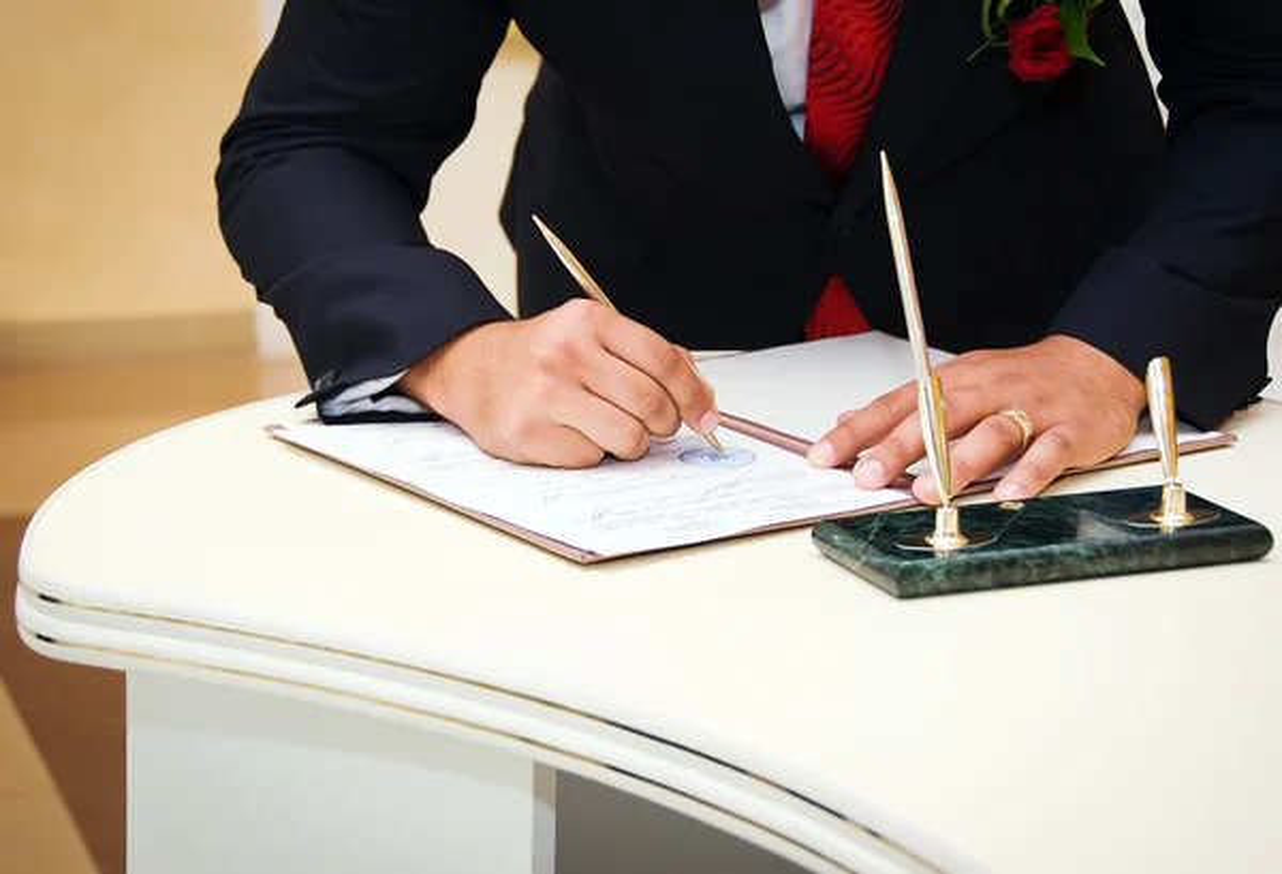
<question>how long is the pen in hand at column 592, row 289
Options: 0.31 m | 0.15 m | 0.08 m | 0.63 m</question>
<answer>0.15 m</answer>
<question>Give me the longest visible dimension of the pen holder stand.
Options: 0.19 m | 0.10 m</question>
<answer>0.19 m</answer>
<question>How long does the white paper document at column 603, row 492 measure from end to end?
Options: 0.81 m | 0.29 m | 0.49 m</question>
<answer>0.29 m</answer>
